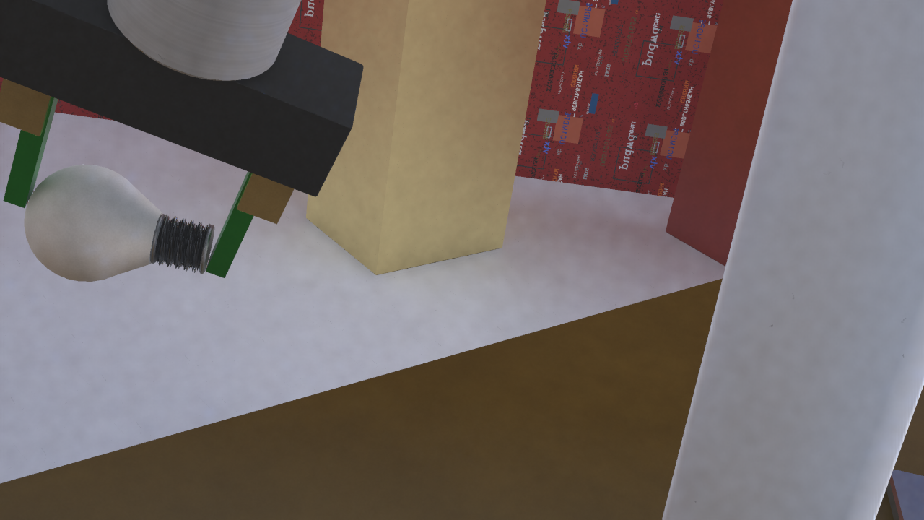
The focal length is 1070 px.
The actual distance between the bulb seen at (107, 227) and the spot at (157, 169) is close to 2.4 meters.
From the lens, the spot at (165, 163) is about 2.8 meters away.
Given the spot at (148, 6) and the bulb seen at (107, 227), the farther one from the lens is the bulb seen at (107, 227).
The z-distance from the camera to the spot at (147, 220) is 0.5 meters.
